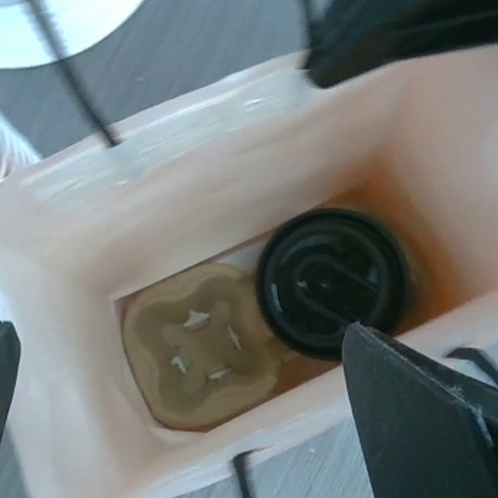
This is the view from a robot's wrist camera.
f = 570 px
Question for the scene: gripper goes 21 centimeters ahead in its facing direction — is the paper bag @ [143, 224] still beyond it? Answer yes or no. no
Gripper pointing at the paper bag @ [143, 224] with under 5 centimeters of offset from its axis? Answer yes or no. no
